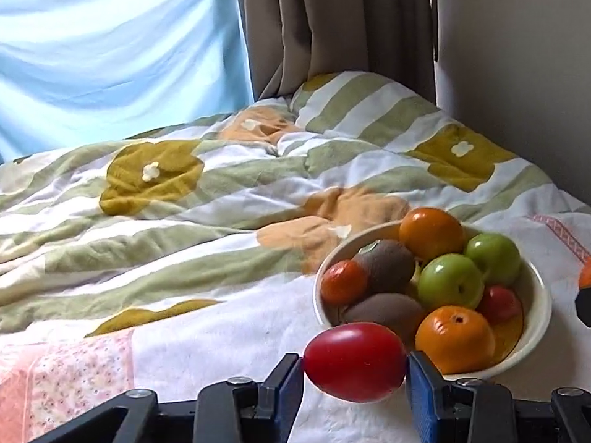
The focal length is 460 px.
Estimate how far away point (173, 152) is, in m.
0.965
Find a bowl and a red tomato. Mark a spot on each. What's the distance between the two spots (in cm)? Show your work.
Bowl: pixel (538, 319), depth ≈ 35.2 cm
Red tomato: pixel (355, 369), depth ≈ 14.3 cm
Difference in the image plane ≈ 15.0 cm
Depth difference = 35.2 - 14.3 = 20.9 cm
Straight-line distance = √(difference in the image plane² + depth difference²) = √(15.0² + 20.9²) = 25.7 cm
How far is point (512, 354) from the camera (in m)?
0.324
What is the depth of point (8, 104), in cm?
114.6
